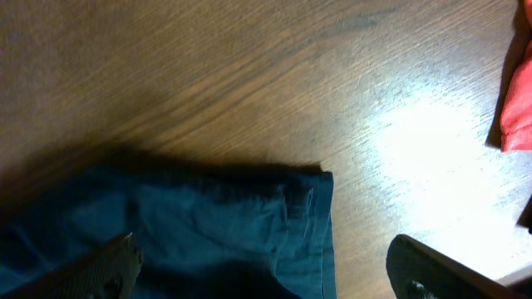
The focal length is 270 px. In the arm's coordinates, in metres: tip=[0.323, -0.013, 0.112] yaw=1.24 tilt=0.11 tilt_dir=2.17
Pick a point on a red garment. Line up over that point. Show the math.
Red garment: at (519, 109)
Going straight down, the gripper lands at: (254, 141)
Offset right in the image ≈ 0.206 m
Offset up in the image ≈ 0.025 m
Image right, in the arm's axes = (cos(yaw), sin(yaw)) = (cos(1.24), sin(1.24)) = (0.325, 0.946)
Image up, in the arm's axes = (-sin(yaw), cos(yaw)) = (-0.946, 0.325)
Move = offset right × image right + offset up × image up = 0.206 × (0.325, 0.946) + 0.025 × (-0.946, 0.325) = (0.043, 0.203) m
Target = tip + move = (0.323, -0.013) + (0.043, 0.203) = (0.366, 0.190) m
Length of the move = √(0.043² + 0.203²) = 0.208 m
Lined up to begin with (within 0.02 m)? 0.208 ≥ 0.02, so no
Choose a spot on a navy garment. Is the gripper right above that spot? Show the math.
Navy garment: at (184, 232)
Going straight down, the gripper lands at: (254, 141)
Offset right in the image ≈ -0.050 m
Offset up in the image ≈ -0.053 m
Image right, in the arm's axes = (cos(yaw), sin(yaw)) = (cos(1.24), sin(1.24)) = (0.325, 0.946)
Image up, in the arm's axes = (-sin(yaw), cos(yaw)) = (-0.946, 0.325)
Move = offset right × image right + offset up × image up = -0.050 × (0.325, 0.946) + (-0.053) × (-0.946, 0.325) = (0.034, -0.065) m
Target = tip + move = (0.323, -0.013) + (0.034, -0.065) = (0.357, -0.078) m
Length of the move = √(0.034² + (-0.065)²) = 0.073 m
Lined up (within 0.02 m)? 0.073 ≥ 0.02, so no
